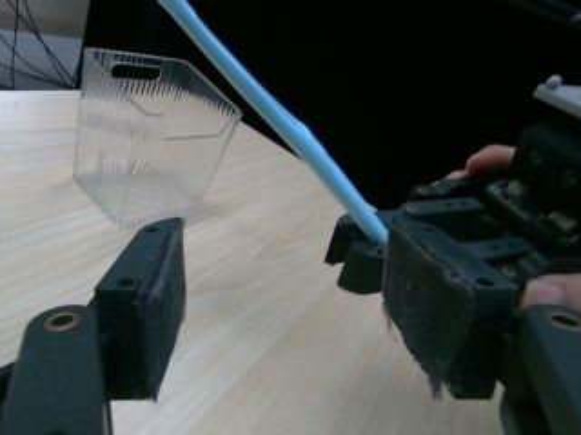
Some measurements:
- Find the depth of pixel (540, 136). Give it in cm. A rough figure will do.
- roughly 20 centimeters
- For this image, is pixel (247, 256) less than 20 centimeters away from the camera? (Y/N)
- N
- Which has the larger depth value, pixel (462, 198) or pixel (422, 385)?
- pixel (422, 385)
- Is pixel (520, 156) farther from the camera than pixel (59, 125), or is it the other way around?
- pixel (59, 125)
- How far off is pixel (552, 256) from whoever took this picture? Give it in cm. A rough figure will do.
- roughly 18 centimeters
